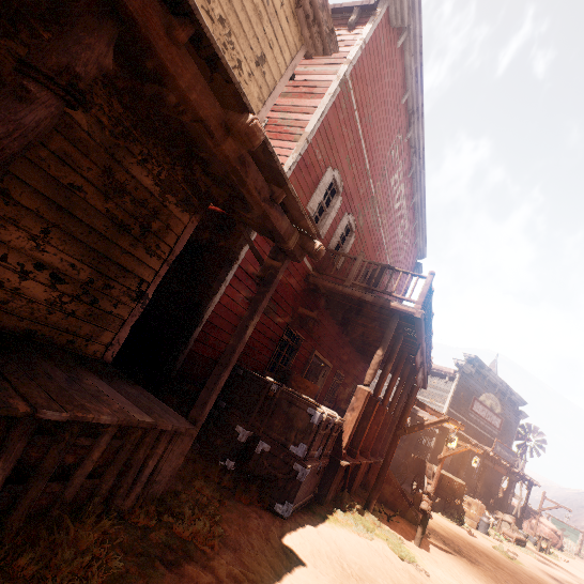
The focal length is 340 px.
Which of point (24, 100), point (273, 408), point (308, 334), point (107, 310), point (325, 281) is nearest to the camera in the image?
point (24, 100)

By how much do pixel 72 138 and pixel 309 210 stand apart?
18.5ft

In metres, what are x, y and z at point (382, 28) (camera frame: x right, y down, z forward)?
(2.40, -7.00, 8.98)

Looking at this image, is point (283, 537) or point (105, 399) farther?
point (283, 537)

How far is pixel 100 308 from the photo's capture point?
4660mm

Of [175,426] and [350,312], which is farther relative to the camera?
[350,312]

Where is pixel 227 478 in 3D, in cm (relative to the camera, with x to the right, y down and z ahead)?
(-108, 312, 577)

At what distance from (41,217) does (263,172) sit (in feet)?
8.22

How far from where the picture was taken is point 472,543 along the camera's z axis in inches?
472

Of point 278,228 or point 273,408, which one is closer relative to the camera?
point 278,228

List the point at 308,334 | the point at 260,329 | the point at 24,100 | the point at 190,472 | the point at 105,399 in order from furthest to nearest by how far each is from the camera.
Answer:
the point at 308,334, the point at 260,329, the point at 190,472, the point at 105,399, the point at 24,100

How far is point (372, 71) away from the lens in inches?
365

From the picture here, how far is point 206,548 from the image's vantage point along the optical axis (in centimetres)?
366

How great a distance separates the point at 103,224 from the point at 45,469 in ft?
9.34

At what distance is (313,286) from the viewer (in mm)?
10311

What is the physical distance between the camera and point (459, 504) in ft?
50.0

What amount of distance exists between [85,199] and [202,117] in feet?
7.49

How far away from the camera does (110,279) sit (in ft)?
15.4

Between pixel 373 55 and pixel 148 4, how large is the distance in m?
8.90

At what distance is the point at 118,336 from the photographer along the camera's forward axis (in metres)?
5.02

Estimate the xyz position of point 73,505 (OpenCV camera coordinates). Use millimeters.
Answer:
(-1923, 1873, 3035)

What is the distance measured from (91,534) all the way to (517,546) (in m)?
21.3

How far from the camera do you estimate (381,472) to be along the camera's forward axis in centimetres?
865
